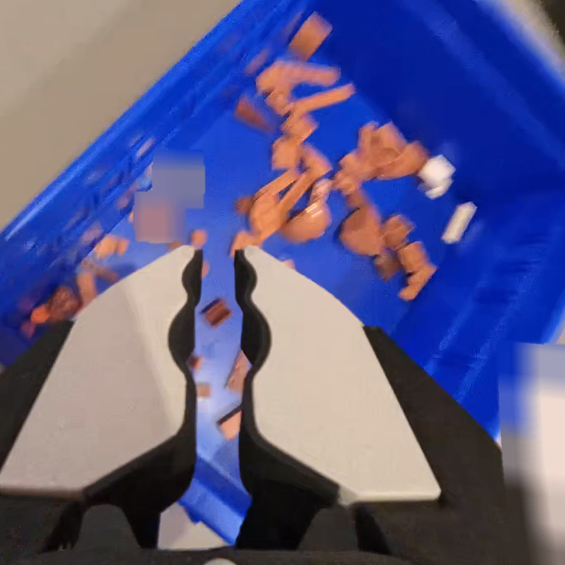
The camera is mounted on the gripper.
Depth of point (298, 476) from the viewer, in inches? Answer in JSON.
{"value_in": 2.7}
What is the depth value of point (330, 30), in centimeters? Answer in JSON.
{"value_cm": 29.8}
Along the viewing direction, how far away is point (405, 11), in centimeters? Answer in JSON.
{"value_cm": 26.5}
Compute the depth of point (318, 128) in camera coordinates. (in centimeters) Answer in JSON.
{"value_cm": 31.1}
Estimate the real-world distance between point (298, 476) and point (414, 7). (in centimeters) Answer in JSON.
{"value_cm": 27.5}
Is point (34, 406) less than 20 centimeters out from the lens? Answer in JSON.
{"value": true}
